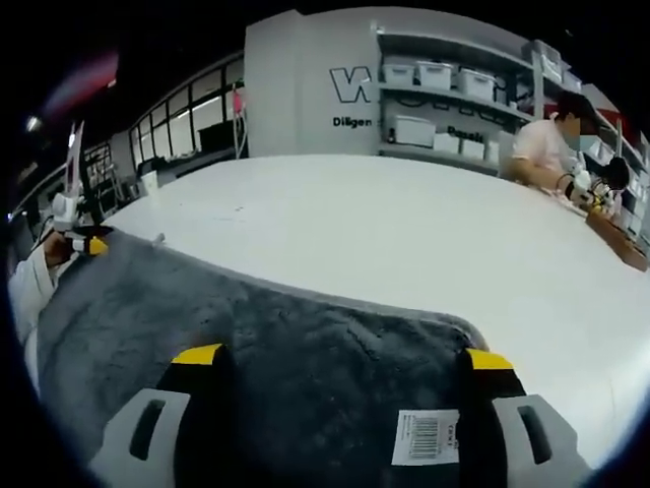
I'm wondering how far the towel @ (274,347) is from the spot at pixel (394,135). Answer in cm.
214.1
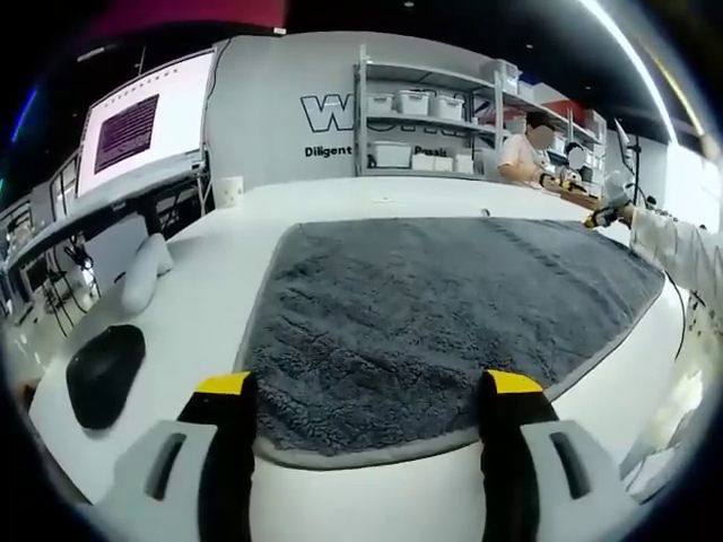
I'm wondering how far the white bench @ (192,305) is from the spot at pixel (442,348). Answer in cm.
21.4
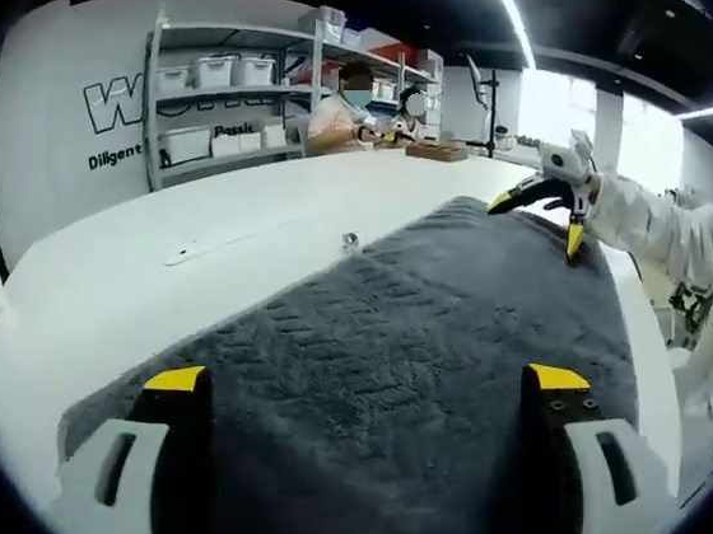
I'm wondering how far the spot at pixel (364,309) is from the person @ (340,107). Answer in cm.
149.1
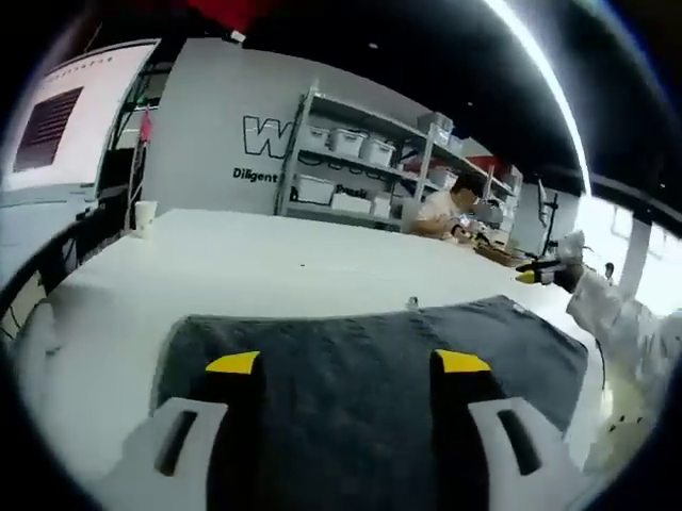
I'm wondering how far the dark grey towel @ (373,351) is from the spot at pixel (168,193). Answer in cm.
269.3
